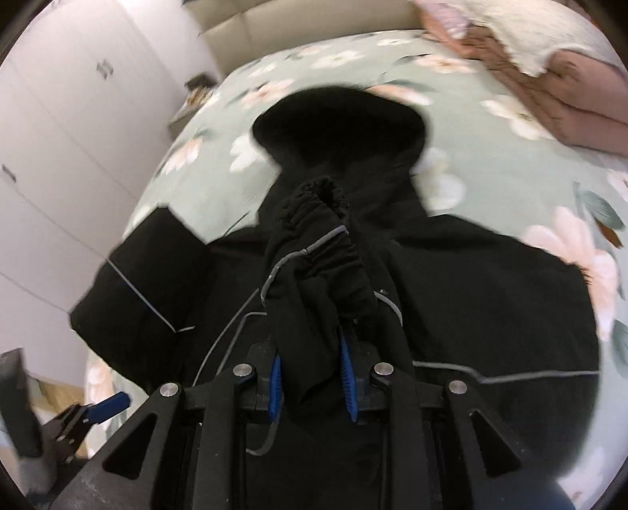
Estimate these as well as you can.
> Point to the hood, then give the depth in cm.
[337, 122], 34 cm
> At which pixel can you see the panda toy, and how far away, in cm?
I'd need a view that shows the panda toy, and this one doesn't.
